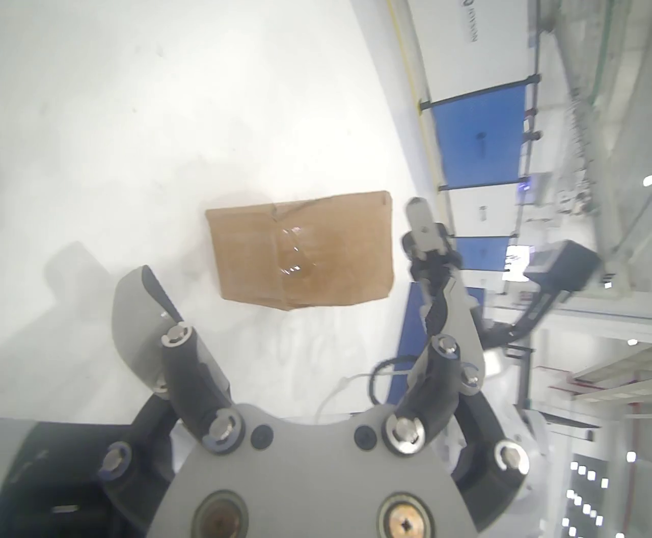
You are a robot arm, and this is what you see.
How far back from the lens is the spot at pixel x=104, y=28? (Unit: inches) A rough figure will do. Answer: 5
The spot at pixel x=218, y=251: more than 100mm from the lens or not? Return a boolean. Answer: True
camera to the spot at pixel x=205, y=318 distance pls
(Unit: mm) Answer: 207
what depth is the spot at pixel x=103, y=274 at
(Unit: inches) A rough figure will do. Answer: 6
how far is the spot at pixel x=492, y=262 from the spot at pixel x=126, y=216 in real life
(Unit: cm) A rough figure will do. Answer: 589
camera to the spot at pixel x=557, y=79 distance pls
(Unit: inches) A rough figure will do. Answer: 122
